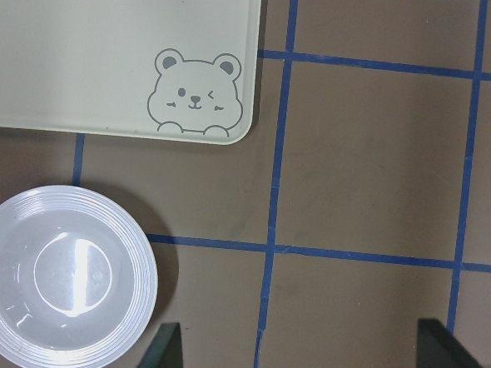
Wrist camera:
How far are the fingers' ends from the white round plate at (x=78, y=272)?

15.9 inches.

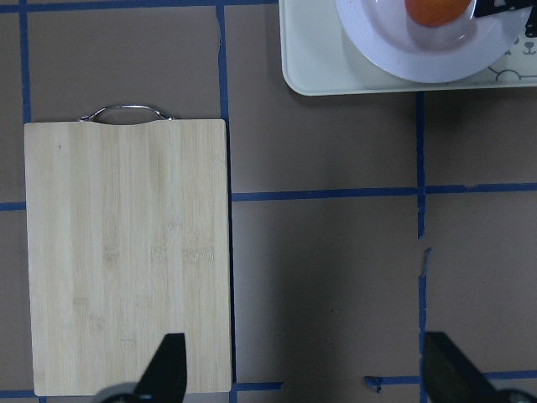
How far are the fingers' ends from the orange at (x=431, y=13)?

16.7 inches.

